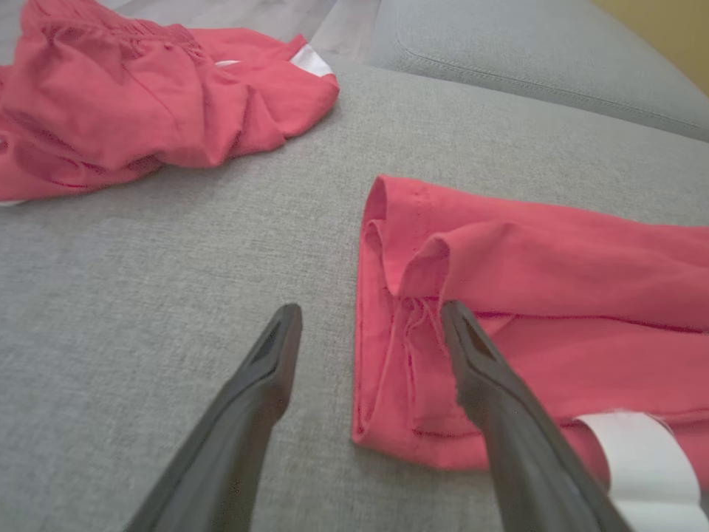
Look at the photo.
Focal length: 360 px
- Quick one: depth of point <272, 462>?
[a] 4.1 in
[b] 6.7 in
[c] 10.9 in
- a
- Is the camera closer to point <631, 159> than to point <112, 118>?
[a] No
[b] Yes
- a
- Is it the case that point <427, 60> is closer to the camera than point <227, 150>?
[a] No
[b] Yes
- a
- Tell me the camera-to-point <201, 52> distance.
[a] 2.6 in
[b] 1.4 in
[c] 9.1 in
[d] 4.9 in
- c
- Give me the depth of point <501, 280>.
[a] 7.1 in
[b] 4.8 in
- b
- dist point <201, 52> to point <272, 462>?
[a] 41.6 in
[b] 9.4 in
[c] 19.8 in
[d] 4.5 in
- b
